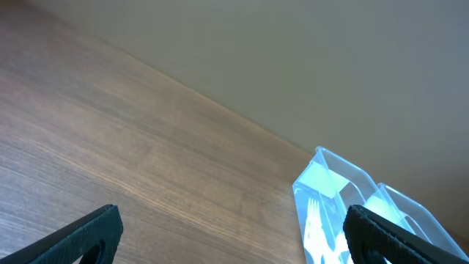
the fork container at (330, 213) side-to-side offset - Right by 139 mm.
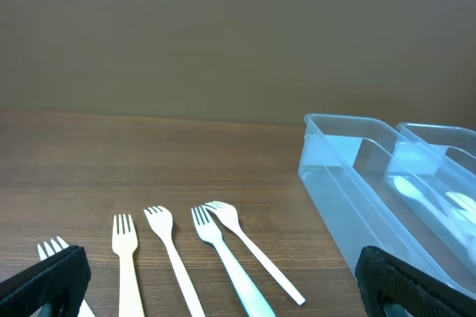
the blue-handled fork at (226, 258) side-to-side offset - Right by 2 mm.
